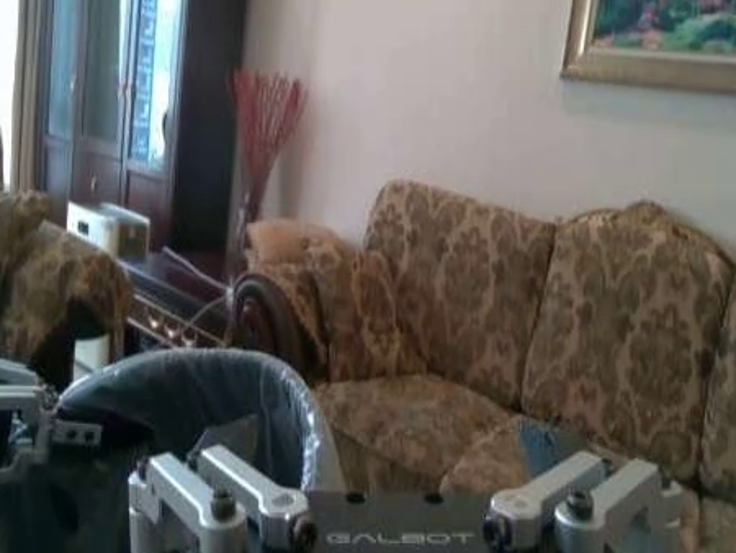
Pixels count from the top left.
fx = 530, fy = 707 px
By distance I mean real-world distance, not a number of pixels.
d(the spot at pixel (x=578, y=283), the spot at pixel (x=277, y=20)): 1.95m
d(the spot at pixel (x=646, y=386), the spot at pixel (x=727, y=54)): 0.91m
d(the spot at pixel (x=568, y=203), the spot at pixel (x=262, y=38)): 1.81m
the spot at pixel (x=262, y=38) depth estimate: 2.97m
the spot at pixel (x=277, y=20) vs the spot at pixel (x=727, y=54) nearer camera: The spot at pixel (x=727, y=54)
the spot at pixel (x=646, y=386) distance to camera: 1.67m
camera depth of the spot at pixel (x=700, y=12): 1.85m
